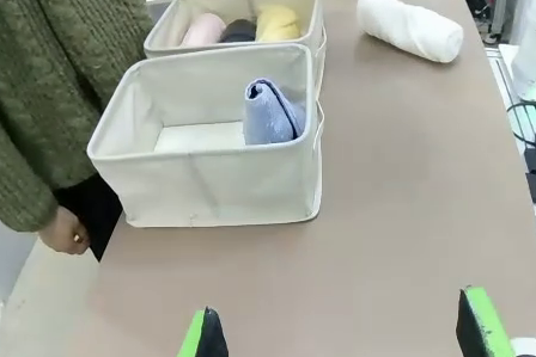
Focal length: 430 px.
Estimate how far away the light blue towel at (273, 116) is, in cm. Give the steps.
Actual span ≈ 6.6 cm
Opposite edges: (273, 85), (273, 142)
Span in the image = 142 − 85 = 57 px
Depth = focal length × actual span ÷ span in the image = 430 × 6.6 ÷ 57 = 49.8 cm
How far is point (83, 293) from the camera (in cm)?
155.5
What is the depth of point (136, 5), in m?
0.640
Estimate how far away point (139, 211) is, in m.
0.578
